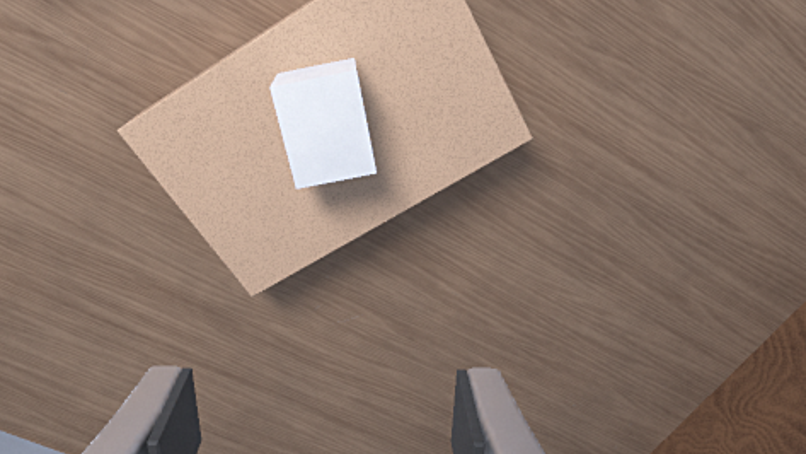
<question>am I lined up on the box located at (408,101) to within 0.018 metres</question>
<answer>No</answer>
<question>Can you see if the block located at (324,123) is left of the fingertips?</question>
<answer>Yes</answer>
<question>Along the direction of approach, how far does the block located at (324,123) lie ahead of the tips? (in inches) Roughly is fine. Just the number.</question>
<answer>8</answer>
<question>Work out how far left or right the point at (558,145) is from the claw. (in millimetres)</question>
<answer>158 right</answer>
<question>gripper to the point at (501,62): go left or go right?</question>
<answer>right</answer>
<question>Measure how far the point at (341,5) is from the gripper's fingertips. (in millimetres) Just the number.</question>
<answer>272</answer>
